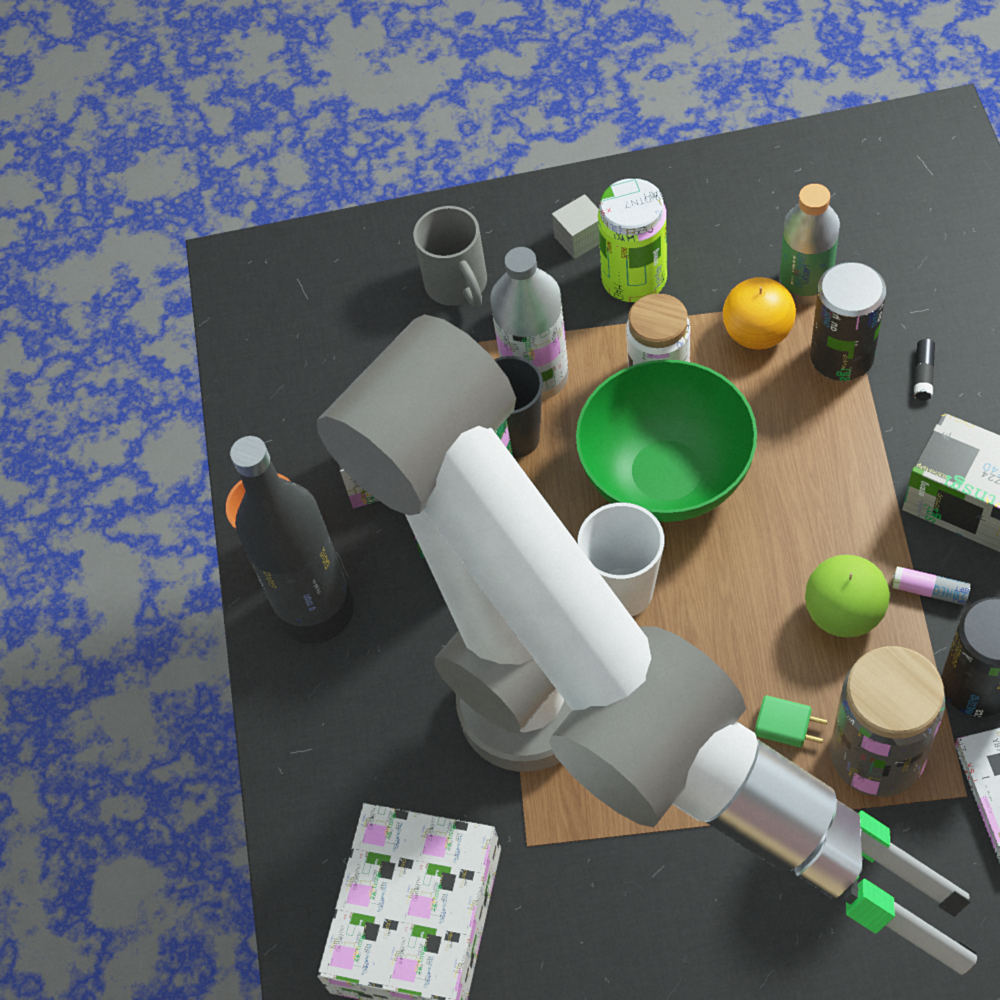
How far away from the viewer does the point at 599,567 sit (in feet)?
5.325

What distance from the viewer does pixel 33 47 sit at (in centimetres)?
312.5

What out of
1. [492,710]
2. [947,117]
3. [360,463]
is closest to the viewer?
[360,463]

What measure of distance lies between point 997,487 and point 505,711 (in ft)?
1.707

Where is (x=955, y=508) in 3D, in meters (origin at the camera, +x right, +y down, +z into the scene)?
(0.436, 0.008, 1.599)

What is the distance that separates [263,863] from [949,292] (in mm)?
921

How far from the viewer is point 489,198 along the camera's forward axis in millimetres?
1900

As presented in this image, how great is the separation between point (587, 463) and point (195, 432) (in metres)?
1.157

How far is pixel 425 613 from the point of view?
1646mm

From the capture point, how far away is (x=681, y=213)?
1.863 m

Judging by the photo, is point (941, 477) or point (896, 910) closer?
point (896, 910)

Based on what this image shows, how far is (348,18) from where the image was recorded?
10.121ft

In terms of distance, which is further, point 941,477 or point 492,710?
point 941,477

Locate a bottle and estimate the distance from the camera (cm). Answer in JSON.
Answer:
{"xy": [808, 243], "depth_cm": 169.7}

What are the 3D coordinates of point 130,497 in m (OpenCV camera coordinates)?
(-0.577, -0.004, 2.611)

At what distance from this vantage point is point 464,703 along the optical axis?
5.103ft

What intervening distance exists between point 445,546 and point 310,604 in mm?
335

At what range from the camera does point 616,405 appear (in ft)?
5.572
